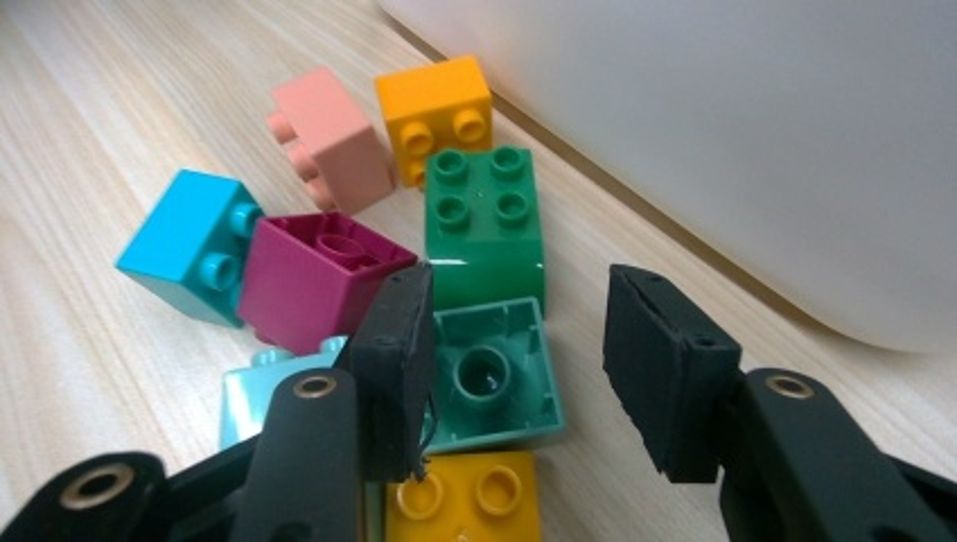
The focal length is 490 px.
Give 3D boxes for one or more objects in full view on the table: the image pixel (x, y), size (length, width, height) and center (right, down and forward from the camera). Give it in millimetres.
teal toy block: [190, 251], [33, 24, 30], [-72, -3, 137] mm
teal toy block: [495, 382], [32, 31, 21], [2, 27, 122] mm
pink toy block: [337, 152], [32, 24, 31], [-46, -36, 152] mm

